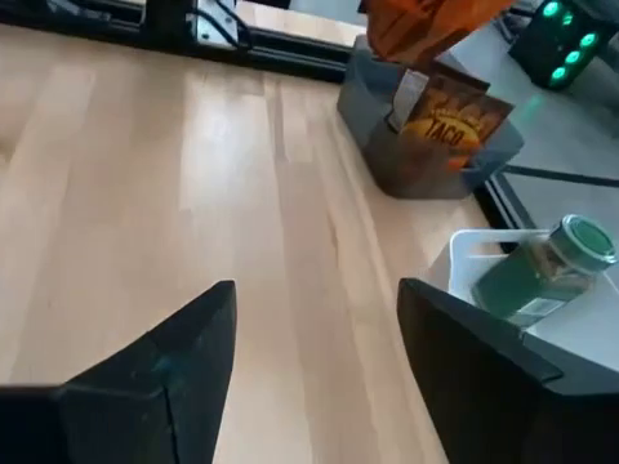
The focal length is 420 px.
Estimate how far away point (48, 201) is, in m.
0.336
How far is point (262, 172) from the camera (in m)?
0.421
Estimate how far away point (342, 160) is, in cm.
46.5
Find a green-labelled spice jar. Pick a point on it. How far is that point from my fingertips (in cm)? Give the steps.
Where the fingertips would meet: at (312, 300), depth ≈ 10.9 cm
Green-labelled spice jar: at (550, 270), depth ≈ 30.8 cm
Forward = object depth - fingertip depth = 30.8 - 10.9 = 19.9 cm
Right of the fingertips ≈ 19.7 cm
Down from the fingertips ≈ 1.2 cm
Straight-line distance = √(forward² + right² + down²) = √(19.9² + 19.7² + 1.2²) = 28.0 cm
